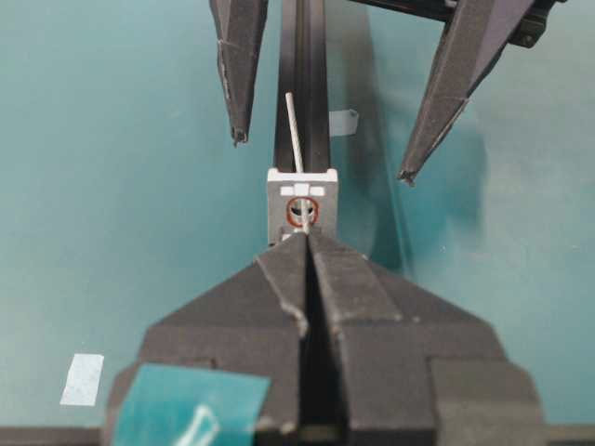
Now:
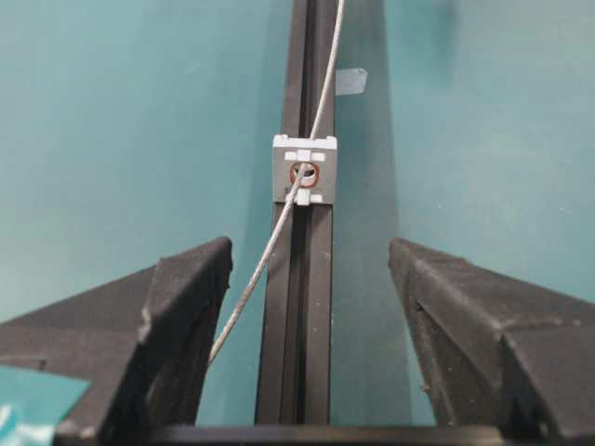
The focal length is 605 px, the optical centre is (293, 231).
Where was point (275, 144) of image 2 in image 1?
[270, 178]
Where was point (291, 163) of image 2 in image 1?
[287, 199]
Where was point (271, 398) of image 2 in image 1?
out of view
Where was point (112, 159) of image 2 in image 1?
[90, 207]
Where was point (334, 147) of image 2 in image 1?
[334, 179]
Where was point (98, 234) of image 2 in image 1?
[73, 288]
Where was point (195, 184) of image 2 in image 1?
[180, 231]
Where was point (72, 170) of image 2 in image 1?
[46, 220]
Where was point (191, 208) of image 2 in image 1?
[175, 257]
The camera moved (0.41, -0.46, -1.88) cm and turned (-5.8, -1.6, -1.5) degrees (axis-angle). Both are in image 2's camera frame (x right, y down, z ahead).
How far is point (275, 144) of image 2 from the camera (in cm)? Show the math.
Same point in image 1: (270, 178)
Lens distortion: small
Without the rotation = (270, 178) rotated by (5.8, 1.6, 1.5) degrees = (289, 115)
Disparity in y = 115 - 144 = -29 px
Pixels from centre = 115 - 231 = -116 px
Depth = (focal length * move down - pixels from centre * move ahead) / disparity = (605 * (-0.46) - (-116) * (-1.88)) / (-29) = (-278.3 - 218.08) / (-29) = -496.38 / (-29) = 17.1 cm
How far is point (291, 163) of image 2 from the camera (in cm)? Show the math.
Same point in image 1: (287, 199)
Lens distortion: small
Without the rotation = (287, 199) rotated by (5.8, 1.6, 1.5) degrees = (306, 137)
Disparity in y = 137 - 163 = -26 px
Pixels from centre = 137 - 231 = -94 px
Depth = (focal length * move down - pixels from centre * move ahead) / disparity = (605 * (-0.46) - (-94) * (-1.88)) / (-26) = (-278.3 - 176.72) / (-26) = -455.02 / (-26) = 17.5 cm
